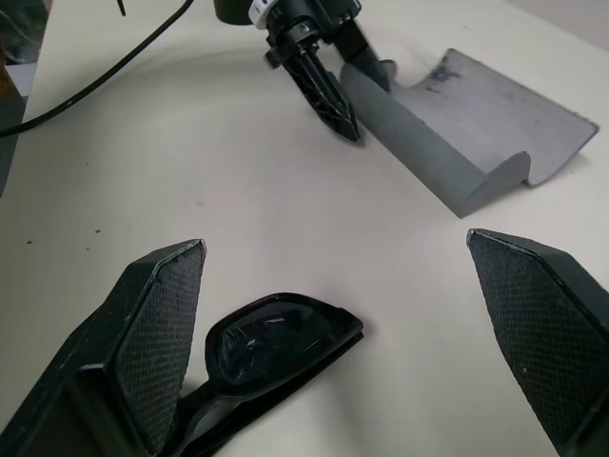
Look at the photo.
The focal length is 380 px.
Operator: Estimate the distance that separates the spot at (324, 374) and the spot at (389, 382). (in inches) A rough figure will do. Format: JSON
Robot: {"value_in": 1}
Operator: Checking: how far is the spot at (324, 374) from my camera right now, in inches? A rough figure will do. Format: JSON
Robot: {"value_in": 6}
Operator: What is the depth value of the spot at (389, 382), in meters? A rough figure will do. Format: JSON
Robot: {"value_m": 0.16}
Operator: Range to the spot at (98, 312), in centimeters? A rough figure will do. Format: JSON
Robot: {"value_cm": 6}
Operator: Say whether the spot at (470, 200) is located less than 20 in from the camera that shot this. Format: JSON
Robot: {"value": true}
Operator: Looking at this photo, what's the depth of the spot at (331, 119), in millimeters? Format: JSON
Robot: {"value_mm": 277}
